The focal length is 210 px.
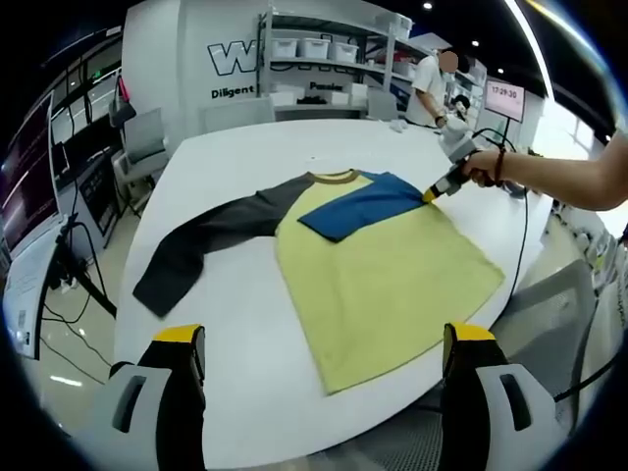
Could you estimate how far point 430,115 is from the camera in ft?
4.294

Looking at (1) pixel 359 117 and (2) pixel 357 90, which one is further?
(1) pixel 359 117

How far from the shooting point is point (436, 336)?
211 mm

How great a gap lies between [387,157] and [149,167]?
1.924 m

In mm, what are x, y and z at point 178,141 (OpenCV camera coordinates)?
(-1646, -1098, 1849)

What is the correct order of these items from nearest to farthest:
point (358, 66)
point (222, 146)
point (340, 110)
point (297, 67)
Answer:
point (222, 146)
point (358, 66)
point (297, 67)
point (340, 110)

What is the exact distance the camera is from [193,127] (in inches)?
75.87

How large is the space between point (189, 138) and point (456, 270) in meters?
1.168

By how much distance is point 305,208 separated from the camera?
386 millimetres

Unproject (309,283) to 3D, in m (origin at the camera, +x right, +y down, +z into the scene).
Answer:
(-0.012, 0.062, 0.268)

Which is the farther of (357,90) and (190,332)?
(357,90)

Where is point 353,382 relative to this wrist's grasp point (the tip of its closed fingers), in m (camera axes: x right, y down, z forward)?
(0.039, 0.102, 0.051)

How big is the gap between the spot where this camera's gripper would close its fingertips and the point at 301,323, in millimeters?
116

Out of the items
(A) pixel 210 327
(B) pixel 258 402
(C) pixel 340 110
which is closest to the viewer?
(B) pixel 258 402

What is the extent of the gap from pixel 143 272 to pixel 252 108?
1072mm

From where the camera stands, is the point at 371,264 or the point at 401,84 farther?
the point at 401,84

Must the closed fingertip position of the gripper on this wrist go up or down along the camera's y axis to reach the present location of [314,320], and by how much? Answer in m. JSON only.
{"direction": "down", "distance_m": 0.049}

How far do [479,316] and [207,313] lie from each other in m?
0.383

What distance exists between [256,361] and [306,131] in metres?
0.865

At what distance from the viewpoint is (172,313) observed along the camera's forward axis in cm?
21.2

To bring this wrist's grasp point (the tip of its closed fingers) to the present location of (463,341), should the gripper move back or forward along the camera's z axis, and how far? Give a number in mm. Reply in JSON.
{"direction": "back", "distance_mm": 55}

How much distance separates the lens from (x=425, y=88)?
1.092 m

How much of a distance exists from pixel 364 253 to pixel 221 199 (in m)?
0.313

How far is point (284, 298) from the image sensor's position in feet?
0.821

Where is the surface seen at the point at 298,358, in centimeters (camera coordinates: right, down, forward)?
(-2.1, 13.2, 19.4)

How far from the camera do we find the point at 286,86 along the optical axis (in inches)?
73.89

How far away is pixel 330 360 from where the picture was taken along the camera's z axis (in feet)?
0.633
